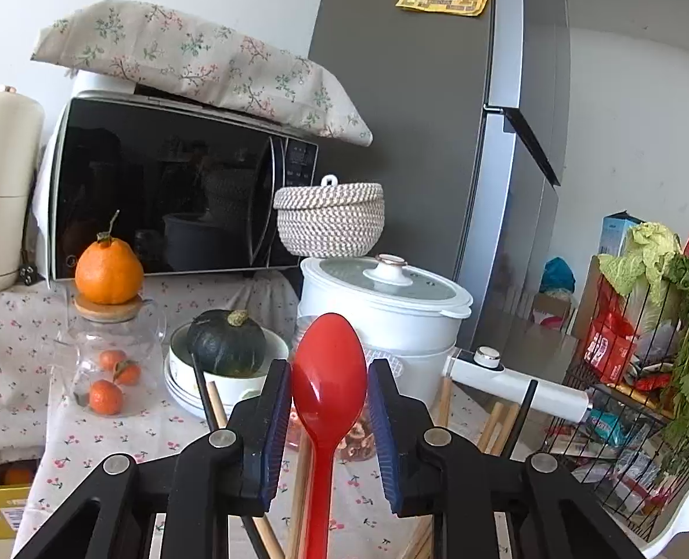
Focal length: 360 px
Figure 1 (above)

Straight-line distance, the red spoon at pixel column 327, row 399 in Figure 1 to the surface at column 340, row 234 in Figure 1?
Going straight from the red spoon at pixel column 327, row 399 in Figure 1 to the surface at column 340, row 234 in Figure 1 covers 39.5 centimetres.
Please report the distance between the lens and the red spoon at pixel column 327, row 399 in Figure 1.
Along the camera's viewing axis, the red spoon at pixel column 327, row 399 in Figure 1 is 11.4 centimetres out.
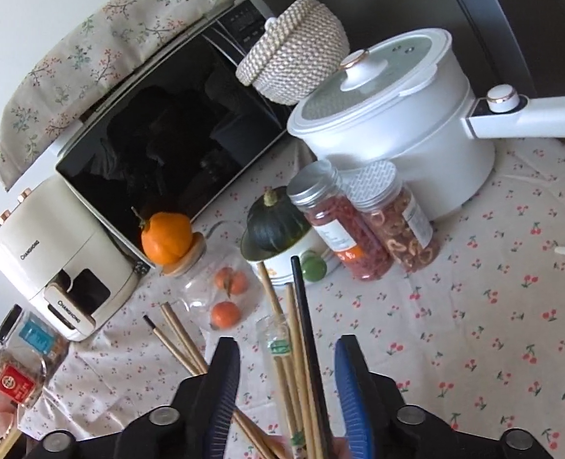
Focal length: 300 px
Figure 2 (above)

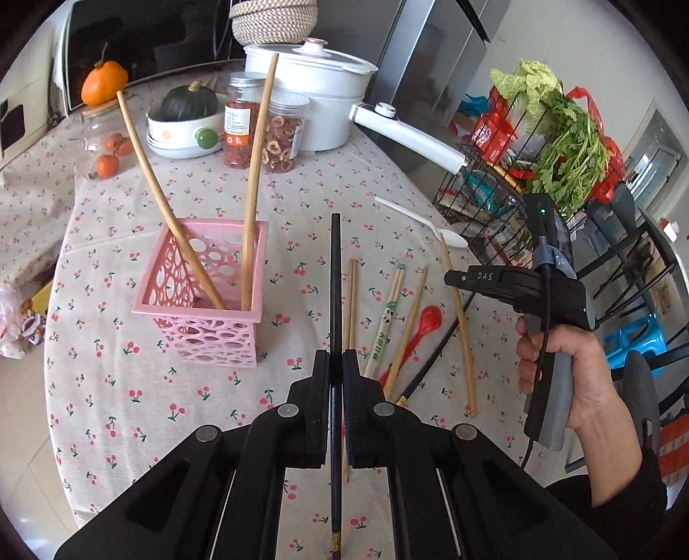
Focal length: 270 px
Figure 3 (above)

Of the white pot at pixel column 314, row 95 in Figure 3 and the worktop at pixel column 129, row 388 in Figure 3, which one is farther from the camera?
Between the worktop at pixel column 129, row 388 in Figure 3 and the white pot at pixel column 314, row 95 in Figure 3, the object deeper in the scene is the white pot.
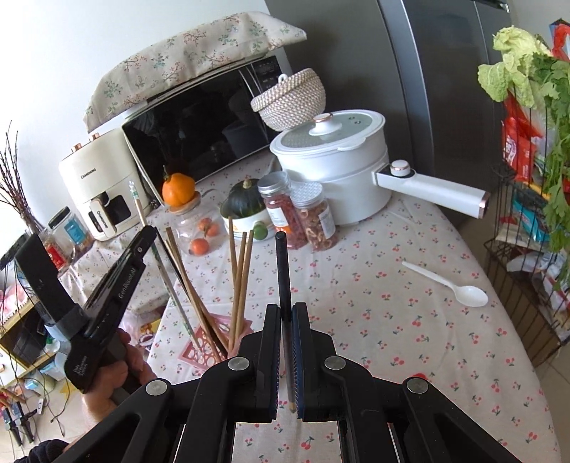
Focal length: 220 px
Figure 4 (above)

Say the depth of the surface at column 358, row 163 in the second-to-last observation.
The picture puts the surface at column 358, row 163 in the second-to-last observation at a depth of 45.6 centimetres.
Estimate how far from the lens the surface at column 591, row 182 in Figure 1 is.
Looking through the camera, the surface at column 591, row 182 in Figure 1 is about 242.9 centimetres away.
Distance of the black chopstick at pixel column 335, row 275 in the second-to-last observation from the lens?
The black chopstick at pixel column 335, row 275 in the second-to-last observation appears at a camera distance of 15.1 centimetres.
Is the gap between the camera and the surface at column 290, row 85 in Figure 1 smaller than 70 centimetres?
yep
